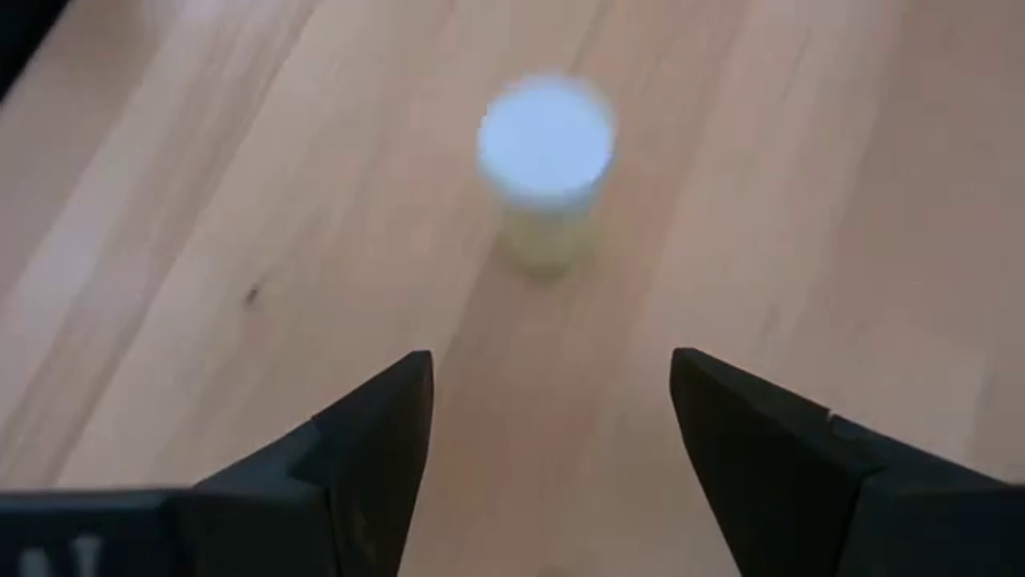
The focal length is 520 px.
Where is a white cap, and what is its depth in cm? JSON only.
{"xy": [546, 135], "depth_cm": 8.8}
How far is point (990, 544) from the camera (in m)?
0.046
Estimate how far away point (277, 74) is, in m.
0.168
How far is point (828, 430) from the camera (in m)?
0.071
